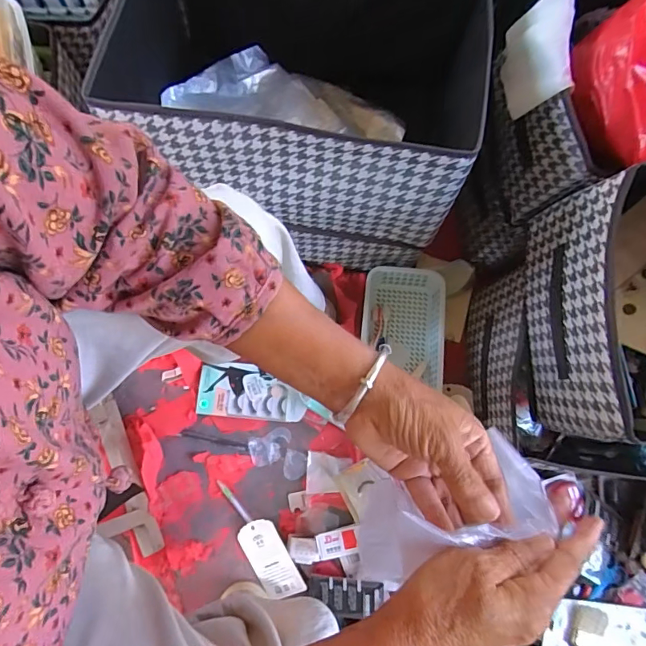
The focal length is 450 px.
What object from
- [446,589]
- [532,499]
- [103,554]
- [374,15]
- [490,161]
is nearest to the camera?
[446,589]

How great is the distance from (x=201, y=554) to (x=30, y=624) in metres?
0.504

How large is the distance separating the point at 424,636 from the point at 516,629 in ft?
0.163

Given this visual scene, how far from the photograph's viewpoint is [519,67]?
0.588m

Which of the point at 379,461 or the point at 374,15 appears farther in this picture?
the point at 374,15

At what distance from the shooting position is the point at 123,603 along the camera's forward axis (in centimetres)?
34.2

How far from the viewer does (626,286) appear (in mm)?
548

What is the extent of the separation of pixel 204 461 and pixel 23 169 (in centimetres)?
60.6

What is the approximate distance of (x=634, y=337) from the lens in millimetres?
546

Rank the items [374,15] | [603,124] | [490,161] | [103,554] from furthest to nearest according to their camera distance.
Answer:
[490,161] > [374,15] > [603,124] > [103,554]

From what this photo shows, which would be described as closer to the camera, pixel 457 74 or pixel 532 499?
pixel 532 499

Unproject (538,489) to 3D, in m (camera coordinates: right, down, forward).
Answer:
(0.137, 0.107, 0.282)

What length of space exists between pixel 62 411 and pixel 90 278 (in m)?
0.079

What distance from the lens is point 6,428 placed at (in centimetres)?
19.6

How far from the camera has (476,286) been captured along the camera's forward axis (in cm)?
80.5

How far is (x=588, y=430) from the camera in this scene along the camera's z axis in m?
0.486

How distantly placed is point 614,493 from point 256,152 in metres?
0.717

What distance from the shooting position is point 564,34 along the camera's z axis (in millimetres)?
553

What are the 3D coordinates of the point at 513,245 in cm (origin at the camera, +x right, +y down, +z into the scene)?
(30.1, -12.0, 72.6)

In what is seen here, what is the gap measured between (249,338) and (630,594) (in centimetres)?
68.8

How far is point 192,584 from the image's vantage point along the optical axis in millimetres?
678

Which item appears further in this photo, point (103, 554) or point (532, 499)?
point (103, 554)

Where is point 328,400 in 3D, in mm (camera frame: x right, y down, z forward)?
(3, 52, 295)
